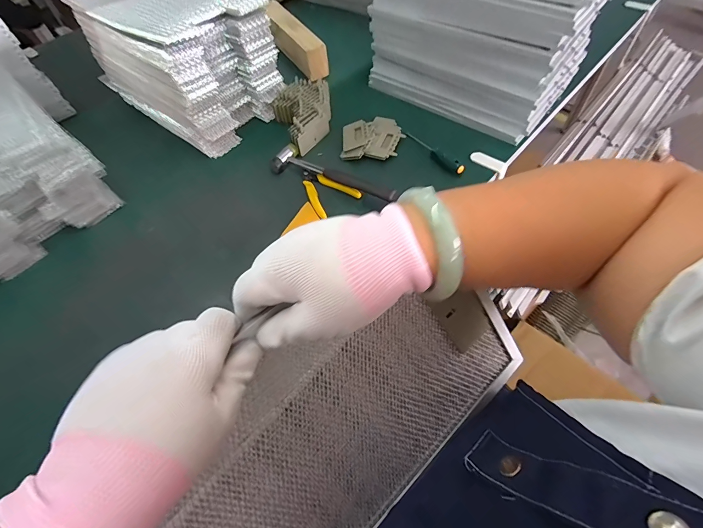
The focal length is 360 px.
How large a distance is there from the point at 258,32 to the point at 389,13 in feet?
0.769

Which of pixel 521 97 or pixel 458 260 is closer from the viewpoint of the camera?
pixel 458 260

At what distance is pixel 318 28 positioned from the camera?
105.0 centimetres

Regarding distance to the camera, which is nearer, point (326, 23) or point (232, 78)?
point (232, 78)

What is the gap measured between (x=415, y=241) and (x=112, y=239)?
0.672m

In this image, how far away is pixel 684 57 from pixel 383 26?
99.8 centimetres

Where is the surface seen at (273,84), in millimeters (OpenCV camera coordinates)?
(-151, -347, 688)

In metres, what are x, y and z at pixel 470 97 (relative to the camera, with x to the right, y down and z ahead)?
(0.216, -0.300, 0.644)

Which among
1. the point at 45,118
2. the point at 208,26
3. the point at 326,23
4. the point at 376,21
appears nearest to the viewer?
the point at 45,118

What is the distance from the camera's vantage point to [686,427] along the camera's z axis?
0.171 m

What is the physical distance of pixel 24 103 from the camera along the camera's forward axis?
0.522 m

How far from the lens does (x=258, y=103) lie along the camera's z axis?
704 millimetres

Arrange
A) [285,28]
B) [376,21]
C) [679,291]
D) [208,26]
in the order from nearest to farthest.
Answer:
1. [679,291]
2. [208,26]
3. [376,21]
4. [285,28]

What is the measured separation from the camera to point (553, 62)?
532 mm

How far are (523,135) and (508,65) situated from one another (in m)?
0.118

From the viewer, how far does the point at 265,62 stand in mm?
652

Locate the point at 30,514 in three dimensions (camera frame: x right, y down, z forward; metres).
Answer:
(-0.130, 0.102, 0.144)

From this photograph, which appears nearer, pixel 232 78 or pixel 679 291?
pixel 679 291

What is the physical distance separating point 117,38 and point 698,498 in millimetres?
850

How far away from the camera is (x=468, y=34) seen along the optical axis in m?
0.586

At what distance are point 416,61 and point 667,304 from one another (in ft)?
2.039

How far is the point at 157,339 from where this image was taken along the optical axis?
0.726ft

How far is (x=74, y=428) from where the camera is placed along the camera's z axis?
17.3 centimetres
